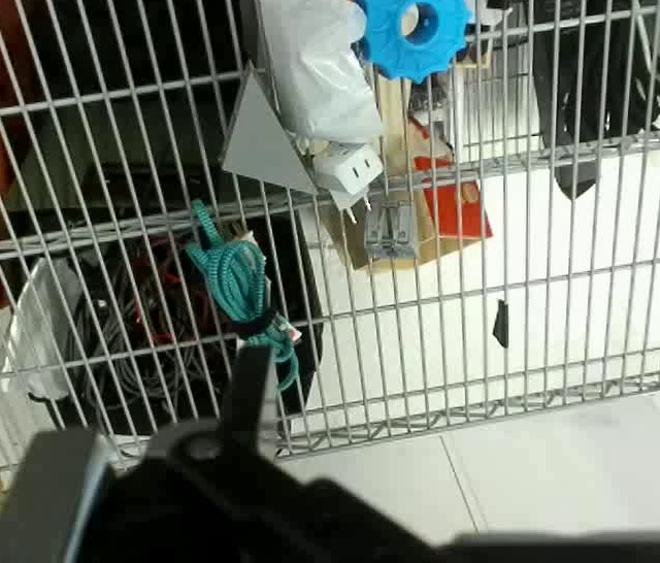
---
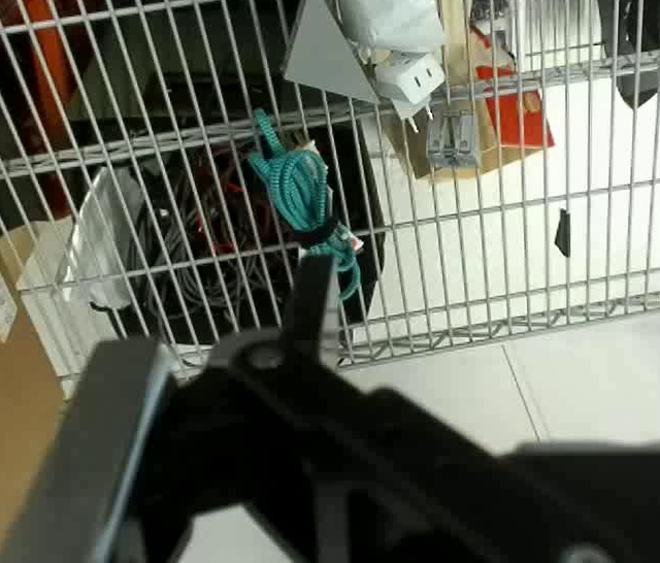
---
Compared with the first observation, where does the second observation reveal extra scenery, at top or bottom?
bottom
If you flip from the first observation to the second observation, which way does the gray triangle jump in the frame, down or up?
up
